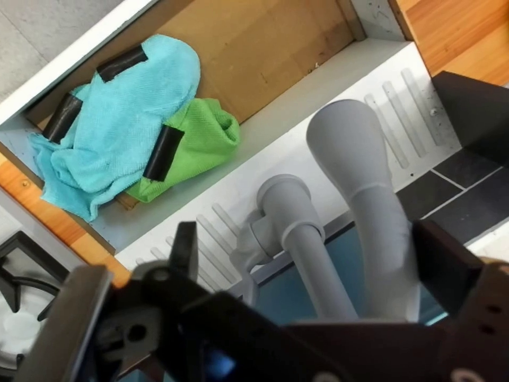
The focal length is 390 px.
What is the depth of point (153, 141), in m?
0.34
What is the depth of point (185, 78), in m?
0.36
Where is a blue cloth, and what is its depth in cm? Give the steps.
Location: (91, 166)
Edge pixels: (45, 200), (189, 46)
Size in the image = √((189 - 45)² + (200 - 46)²) = 211 px
Real size ≈ 19.3 cm
Depth = focal length × real size / size in the image = 390 × 19.3 / 211 = 35.7 cm
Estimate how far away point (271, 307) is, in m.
0.30
